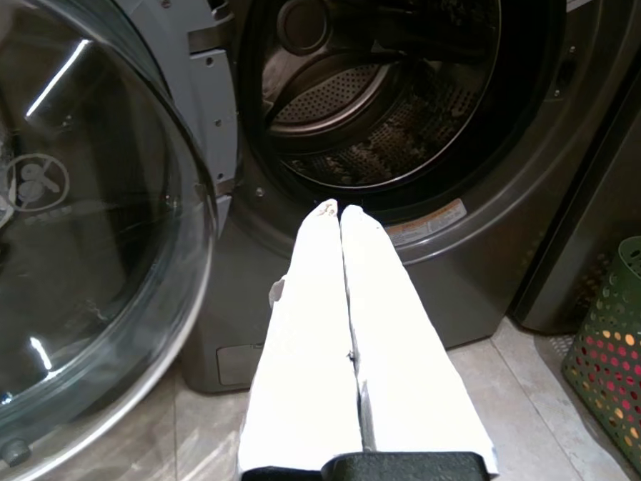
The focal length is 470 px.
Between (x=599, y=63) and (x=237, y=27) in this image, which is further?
(x=599, y=63)

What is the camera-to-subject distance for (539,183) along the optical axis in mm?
730

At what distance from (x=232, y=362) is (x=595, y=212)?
0.68m

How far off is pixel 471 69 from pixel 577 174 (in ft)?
0.82

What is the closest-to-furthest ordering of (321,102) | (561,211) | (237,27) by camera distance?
(237,27)
(561,211)
(321,102)

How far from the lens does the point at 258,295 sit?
2.271 ft

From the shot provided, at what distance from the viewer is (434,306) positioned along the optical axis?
0.84 m

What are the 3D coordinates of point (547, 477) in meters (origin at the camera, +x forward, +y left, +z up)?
(0.784, -0.382, -0.398)

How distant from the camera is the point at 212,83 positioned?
42.8 cm

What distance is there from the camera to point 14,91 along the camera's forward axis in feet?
1.44

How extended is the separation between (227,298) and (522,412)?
60.2cm

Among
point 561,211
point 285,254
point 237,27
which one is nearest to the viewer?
point 237,27

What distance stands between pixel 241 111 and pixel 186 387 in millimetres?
553

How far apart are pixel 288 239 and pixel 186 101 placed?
28.6cm

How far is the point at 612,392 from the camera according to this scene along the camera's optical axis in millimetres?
811

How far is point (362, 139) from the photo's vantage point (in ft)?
3.61

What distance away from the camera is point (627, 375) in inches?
30.35

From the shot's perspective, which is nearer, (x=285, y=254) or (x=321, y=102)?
(x=285, y=254)

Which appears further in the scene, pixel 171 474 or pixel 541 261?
pixel 541 261

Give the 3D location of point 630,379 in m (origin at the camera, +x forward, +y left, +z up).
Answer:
(0.769, -0.504, -0.228)

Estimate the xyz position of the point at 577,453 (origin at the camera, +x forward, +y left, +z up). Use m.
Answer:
(0.822, -0.450, -0.375)

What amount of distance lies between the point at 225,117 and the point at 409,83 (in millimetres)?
769

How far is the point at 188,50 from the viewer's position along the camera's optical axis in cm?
39.8
